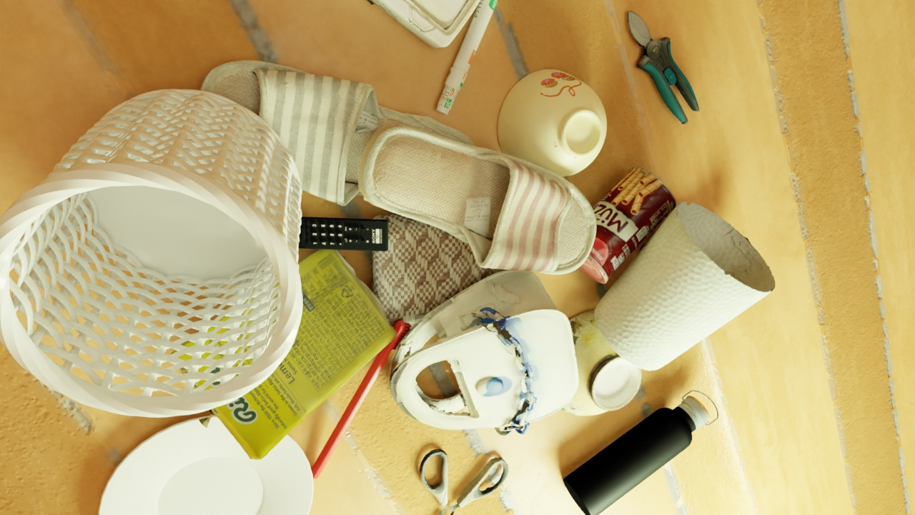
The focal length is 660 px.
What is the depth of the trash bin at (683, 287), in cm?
74.5
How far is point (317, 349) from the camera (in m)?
0.594
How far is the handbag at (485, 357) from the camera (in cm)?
70.2
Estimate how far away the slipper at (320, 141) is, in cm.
61.6
